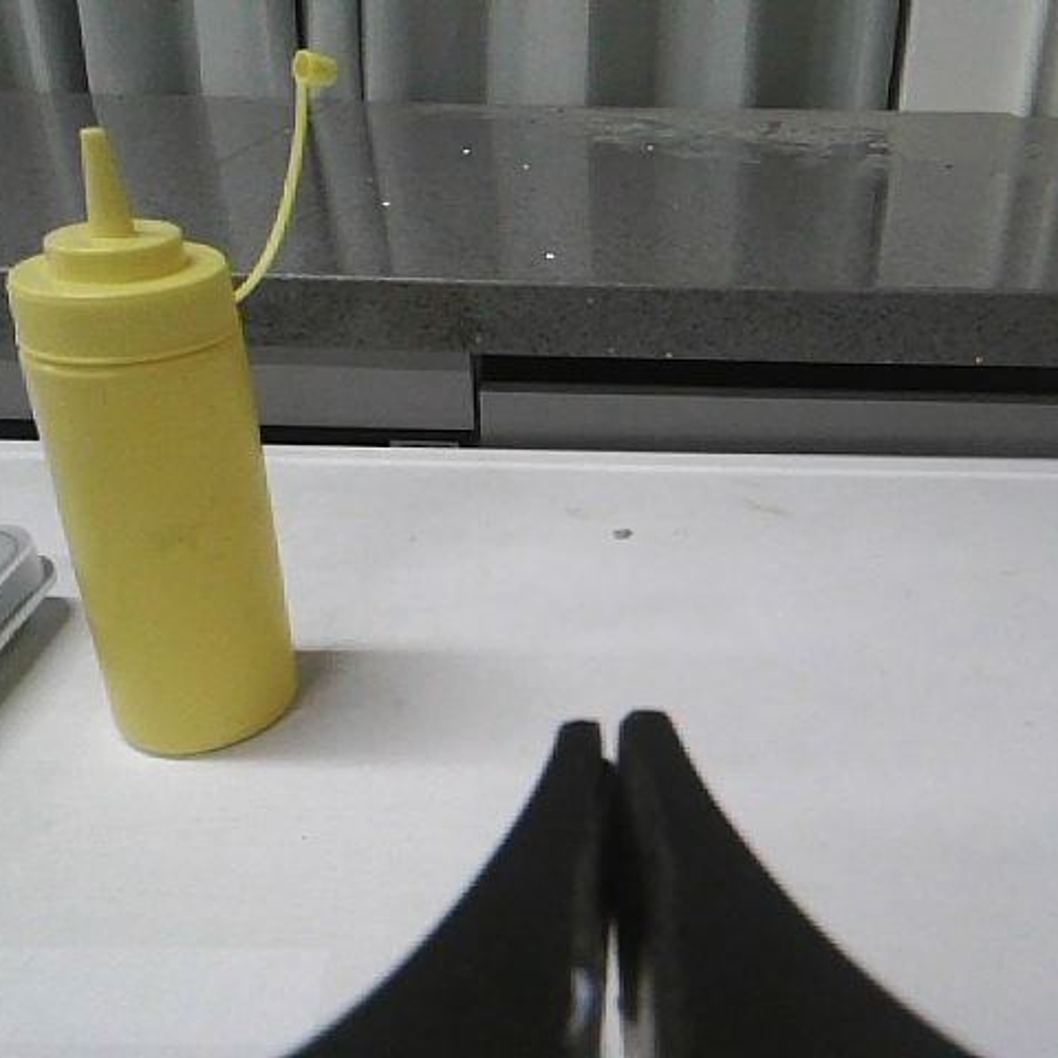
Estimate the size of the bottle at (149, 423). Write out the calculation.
True span ≈ 19.8 cm
Edges: (81, 136), (226, 743)
Span in pixels = √((226 - 81)² + (743 - 136)²) = 624 px
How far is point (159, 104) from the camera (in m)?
1.026
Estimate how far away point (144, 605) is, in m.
0.343
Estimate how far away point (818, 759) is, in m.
0.379
